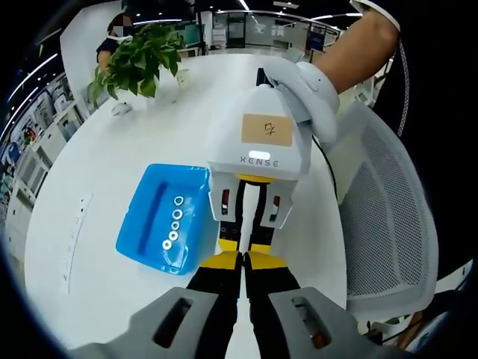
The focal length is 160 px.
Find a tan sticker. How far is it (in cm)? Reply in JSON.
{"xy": [261, 129], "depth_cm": 7.5}
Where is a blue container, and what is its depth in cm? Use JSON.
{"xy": [148, 221], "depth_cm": 24.0}
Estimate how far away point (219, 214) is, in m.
0.16
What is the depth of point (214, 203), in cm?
15.8
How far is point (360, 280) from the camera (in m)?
0.19
